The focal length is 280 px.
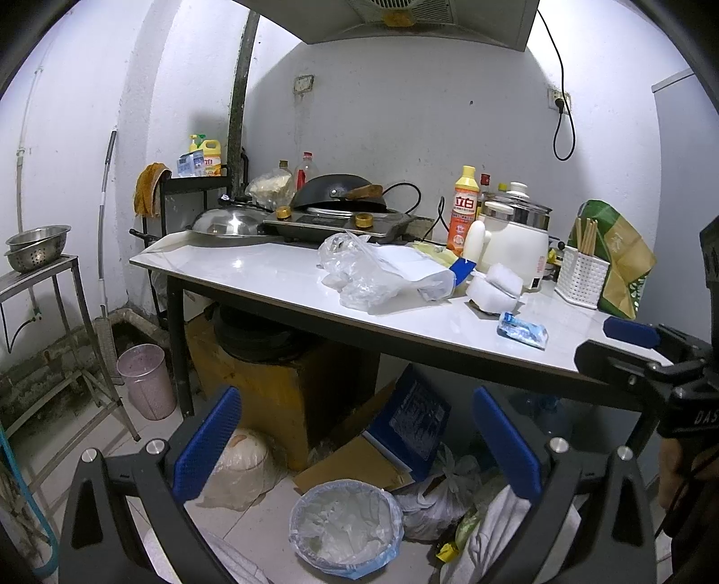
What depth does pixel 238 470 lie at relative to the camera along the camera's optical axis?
609 mm

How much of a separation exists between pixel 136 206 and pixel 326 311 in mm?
991

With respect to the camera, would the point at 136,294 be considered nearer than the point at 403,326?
No

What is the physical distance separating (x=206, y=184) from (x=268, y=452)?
1.00 m

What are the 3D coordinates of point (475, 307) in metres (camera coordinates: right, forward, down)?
(0.187, 0.404, 0.000)

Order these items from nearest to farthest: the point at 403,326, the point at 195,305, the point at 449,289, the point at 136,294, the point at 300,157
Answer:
the point at 403,326
the point at 449,289
the point at 195,305
the point at 300,157
the point at 136,294

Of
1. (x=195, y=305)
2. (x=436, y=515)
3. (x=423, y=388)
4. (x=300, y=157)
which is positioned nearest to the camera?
(x=436, y=515)

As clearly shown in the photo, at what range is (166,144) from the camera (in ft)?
2.62

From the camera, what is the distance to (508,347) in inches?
11.85

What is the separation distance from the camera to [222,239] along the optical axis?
0.65m

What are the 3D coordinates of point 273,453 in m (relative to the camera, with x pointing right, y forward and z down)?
(-0.255, 0.752, 0.457)

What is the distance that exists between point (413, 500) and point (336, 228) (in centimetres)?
65.6

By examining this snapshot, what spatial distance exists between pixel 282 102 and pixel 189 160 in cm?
46.9

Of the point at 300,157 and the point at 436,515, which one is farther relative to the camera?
the point at 300,157

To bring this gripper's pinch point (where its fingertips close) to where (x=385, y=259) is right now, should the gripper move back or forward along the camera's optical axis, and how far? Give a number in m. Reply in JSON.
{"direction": "forward", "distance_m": 0.254}

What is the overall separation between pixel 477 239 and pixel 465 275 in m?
0.11

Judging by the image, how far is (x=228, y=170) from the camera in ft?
3.33

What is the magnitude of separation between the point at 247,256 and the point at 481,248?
488mm

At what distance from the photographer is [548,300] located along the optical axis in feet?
1.56

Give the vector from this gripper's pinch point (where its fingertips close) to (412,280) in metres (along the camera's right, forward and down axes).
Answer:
(0.075, 0.226, -0.069)

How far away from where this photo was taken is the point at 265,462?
0.68 m

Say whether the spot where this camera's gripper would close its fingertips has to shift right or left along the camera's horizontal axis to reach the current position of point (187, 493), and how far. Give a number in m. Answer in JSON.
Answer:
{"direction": "left", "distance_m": 0.051}

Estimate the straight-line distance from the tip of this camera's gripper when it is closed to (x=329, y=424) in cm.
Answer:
78.5

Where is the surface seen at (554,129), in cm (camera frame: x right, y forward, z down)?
(67.5, 60.4, -60.3)

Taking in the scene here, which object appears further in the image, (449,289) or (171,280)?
(171,280)

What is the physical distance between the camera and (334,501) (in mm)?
552

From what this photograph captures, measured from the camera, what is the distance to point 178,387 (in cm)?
62.9
